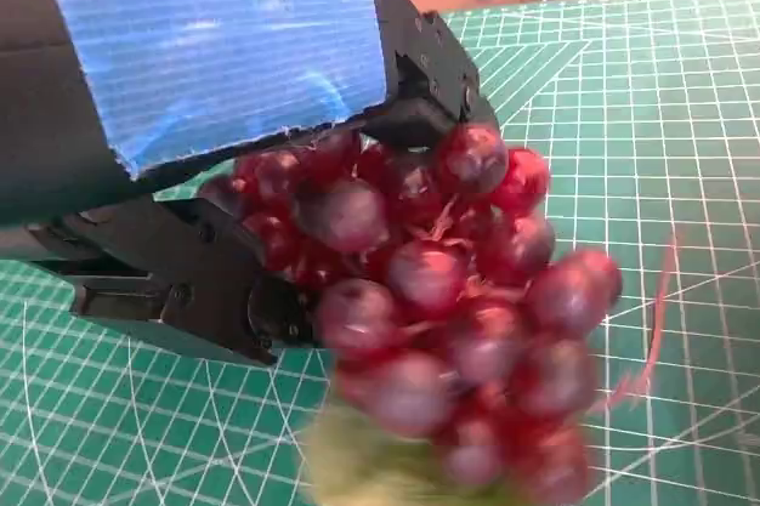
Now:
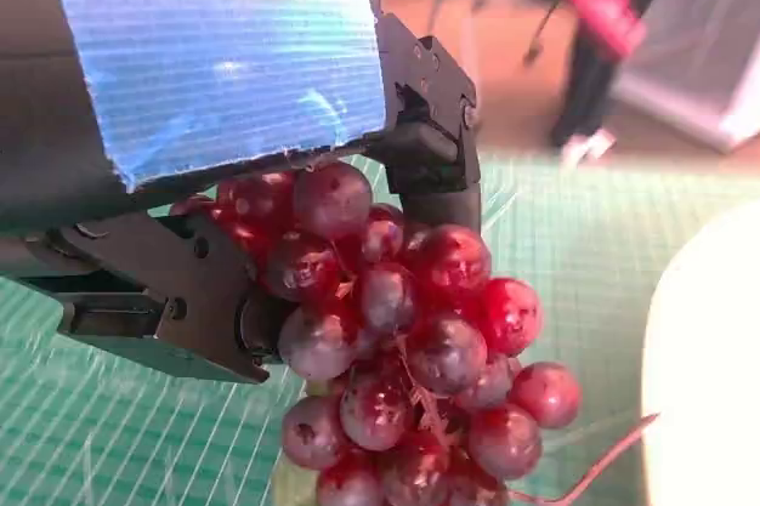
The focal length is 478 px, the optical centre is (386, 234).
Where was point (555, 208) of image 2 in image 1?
[656, 35]
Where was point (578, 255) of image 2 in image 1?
[690, 82]
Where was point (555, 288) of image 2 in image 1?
[660, 121]
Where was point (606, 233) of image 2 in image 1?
[730, 53]
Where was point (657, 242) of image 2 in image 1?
out of view
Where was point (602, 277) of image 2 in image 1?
[726, 102]
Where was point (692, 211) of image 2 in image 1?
out of view
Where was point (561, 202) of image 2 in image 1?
[664, 28]
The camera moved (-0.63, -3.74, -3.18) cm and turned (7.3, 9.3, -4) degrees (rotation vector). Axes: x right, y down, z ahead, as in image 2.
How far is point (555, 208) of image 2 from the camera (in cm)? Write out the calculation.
Match in image 1: (656, 35)
Lens distortion: small
With the camera's turn undone = (656, 35) rotated by (-7.3, -9.3, 4) degrees = (563, 129)
Parallax in y = 129 - 208 = -79 px
Pixels from centre = 129 - 234 = -105 px
Depth = (focal length * move down - pixels from centre * move ahead) / parallax = (478 * (-3.74) - (-105) * (-3.18)) / (-79) = (-1787.72 - 333.9) / (-79) = -2121.62 / (-79) = 26.9 cm
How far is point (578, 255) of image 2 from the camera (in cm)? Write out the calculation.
Match in image 1: (690, 82)
Lens distortion: small
With the camera's turn undone = (690, 82) rotated by (-7.3, -9.3, 4) degrees = (591, 173)
Parallax in y = 173 - 255 = -82 px
Pixels from centre = 173 - 234 = -61 px
Depth = (focal length * move down - pixels from centre * move ahead) / parallax = (478 * (-3.74) - (-61) * (-3.18)) / (-82) = (-1787.72 - 193.98) / (-82) = -1981.7 / (-82) = 24.2 cm
